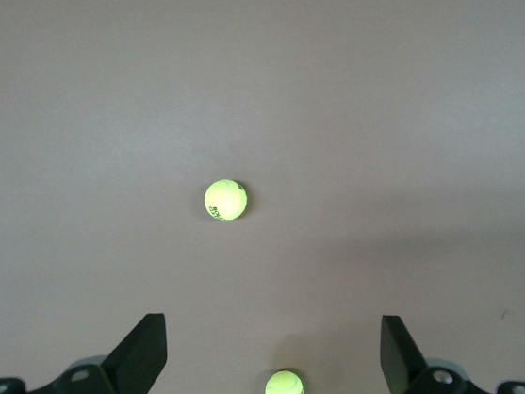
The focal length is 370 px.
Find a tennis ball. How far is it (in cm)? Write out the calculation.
Pixel: (284, 386)
Edge pixels: (265, 392), (303, 392)
Span in pixels = 303 - 265 = 38 px
Real span ≈ 6.5 cm
Depth = focal length · real span / span in pixels = 370 · 6.5 / 38 = 63.3 cm
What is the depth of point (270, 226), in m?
0.65
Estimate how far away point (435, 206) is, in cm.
64.8
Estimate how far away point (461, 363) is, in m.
0.68
